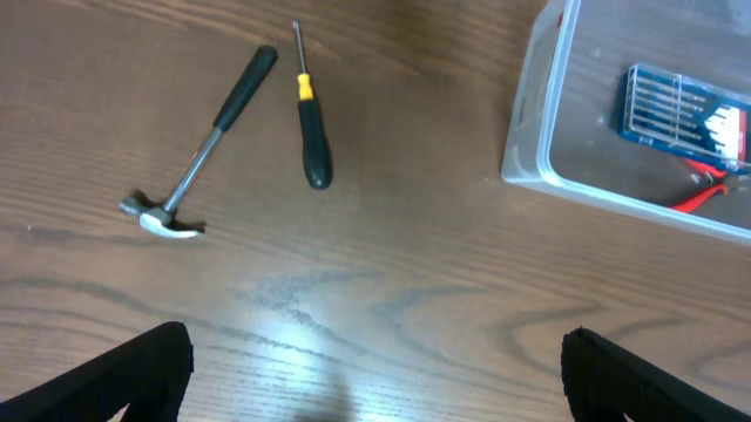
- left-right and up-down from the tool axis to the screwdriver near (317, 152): 5.1 centimeters left, 2.5 centimeters down
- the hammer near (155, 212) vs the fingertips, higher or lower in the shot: higher
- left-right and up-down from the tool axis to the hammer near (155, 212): 18.3 centimeters left, 6.6 centimeters down
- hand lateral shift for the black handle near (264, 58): 9.7 centimeters left
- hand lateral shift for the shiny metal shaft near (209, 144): 14.4 centimeters left
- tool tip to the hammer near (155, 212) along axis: 20.7 centimeters
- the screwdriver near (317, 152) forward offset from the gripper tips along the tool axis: 24.0 centimeters
